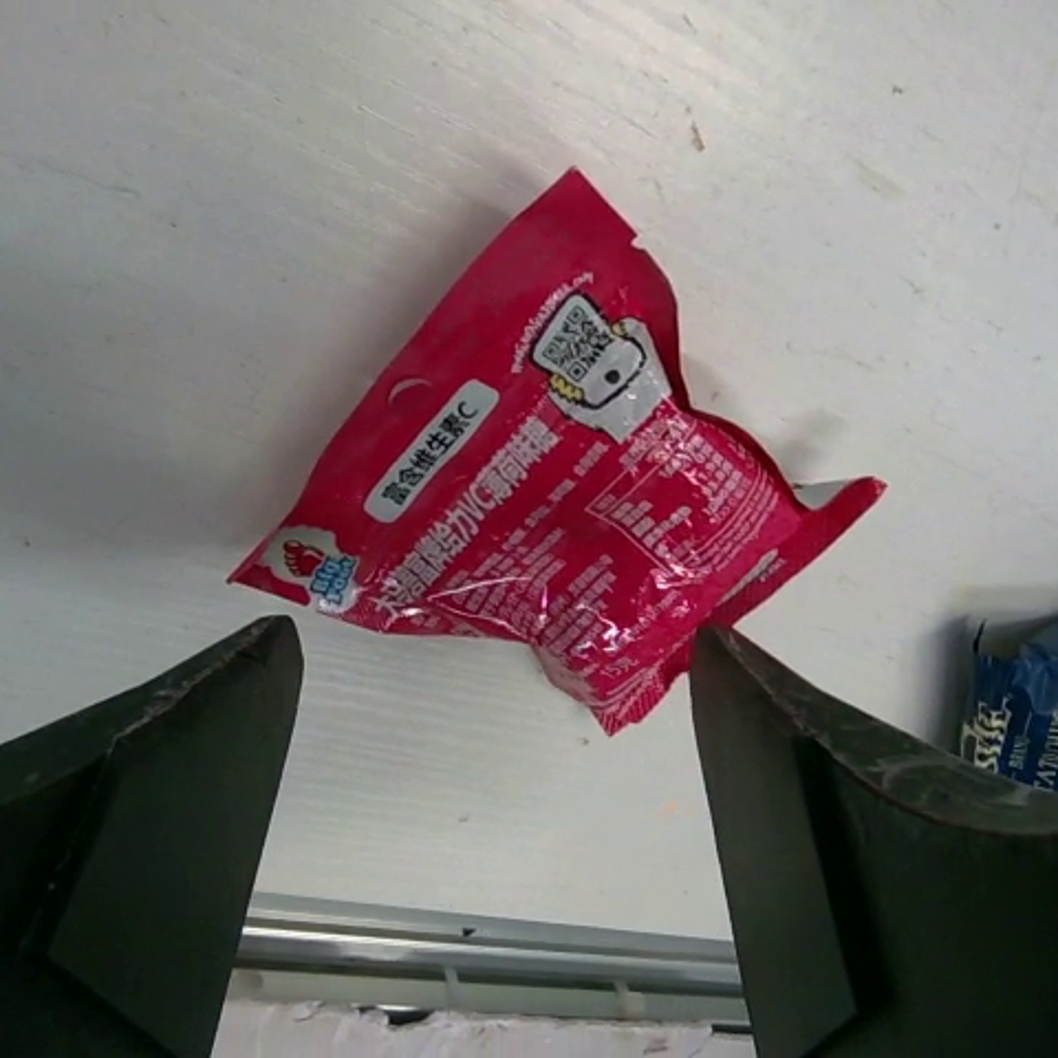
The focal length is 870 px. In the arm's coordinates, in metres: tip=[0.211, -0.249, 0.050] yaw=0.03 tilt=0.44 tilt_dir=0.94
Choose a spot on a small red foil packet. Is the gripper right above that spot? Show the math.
Small red foil packet: pixel (525, 486)
Spot straight below the gripper: (468, 583)
Error right in the picture ≈ 0.011 m
Error up in the picture ≈ 0.020 m
Picture right, in the arm's axes = (cos(yaw), sin(yaw)) = (cos(0.03), sin(0.03)) = (1.000, 0.030)
Picture up, in the arm's axes = (-sin(yaw), cos(yaw)) = (-0.030, 1.000)
Move = error right × picture right + error up × picture up = 0.011 × (1.000, 0.030) + 0.020 × (-0.030, 1.000) = (0.010, 0.020) m
Target = tip + move = (0.211, -0.249) + (0.010, 0.020) = (0.221, -0.229) m
Distance to move = √(0.010² + 0.020²) = 0.022 m
Lined up (within 0.02 m)? 0.022 ≥ 0.02, so no
